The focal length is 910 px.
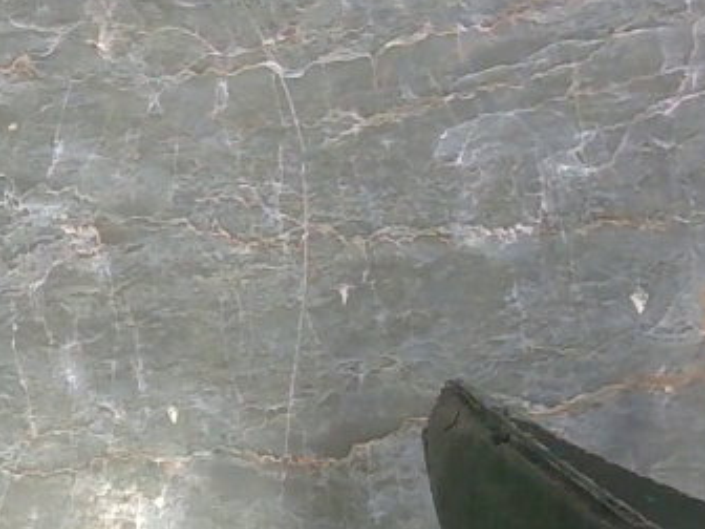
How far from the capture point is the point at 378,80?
0.876ft

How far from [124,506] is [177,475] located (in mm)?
17

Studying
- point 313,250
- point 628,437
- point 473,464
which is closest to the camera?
point 473,464

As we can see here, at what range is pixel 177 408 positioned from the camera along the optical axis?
0.246 metres

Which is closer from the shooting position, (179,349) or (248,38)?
(179,349)

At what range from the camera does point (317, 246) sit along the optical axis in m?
0.255

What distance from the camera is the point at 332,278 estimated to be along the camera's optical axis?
25.2 cm

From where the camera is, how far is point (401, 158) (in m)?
0.260

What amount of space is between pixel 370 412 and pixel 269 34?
11.7cm

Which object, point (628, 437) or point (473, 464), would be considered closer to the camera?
point (473, 464)

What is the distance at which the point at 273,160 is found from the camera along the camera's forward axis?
0.264m

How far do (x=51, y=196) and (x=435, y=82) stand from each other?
11.8 cm

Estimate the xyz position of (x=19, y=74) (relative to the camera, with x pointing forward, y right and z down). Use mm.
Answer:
(284, -108, -62)

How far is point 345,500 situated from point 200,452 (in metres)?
0.041

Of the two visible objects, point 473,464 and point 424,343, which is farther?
point 424,343

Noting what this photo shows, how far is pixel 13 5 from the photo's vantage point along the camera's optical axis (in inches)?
11.48

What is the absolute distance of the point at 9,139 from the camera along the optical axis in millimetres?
278

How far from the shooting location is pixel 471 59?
0.265m

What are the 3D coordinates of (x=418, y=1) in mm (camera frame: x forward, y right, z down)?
(273, 17, -76)

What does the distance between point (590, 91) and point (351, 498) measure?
4.91 inches

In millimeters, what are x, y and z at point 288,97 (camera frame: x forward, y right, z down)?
(269, -20, -49)

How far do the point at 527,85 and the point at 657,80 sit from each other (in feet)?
0.105

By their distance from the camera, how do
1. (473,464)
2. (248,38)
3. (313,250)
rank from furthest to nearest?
(248,38)
(313,250)
(473,464)
